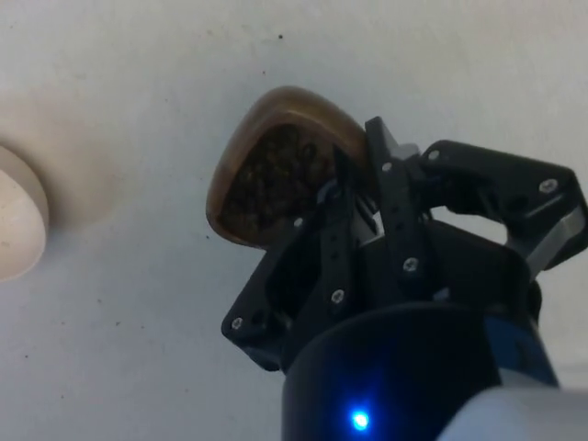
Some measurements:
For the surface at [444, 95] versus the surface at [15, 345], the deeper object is the surface at [15, 345].
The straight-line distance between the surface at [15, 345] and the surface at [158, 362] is 13.9cm.
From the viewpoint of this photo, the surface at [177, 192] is 45.3cm away.
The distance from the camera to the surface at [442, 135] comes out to 42.8cm.
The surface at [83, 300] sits 52.1cm from the camera.
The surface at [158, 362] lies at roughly 57.5cm from the camera.
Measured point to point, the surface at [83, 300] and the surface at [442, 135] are 35.1cm apart.
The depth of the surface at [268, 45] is 38.4cm.
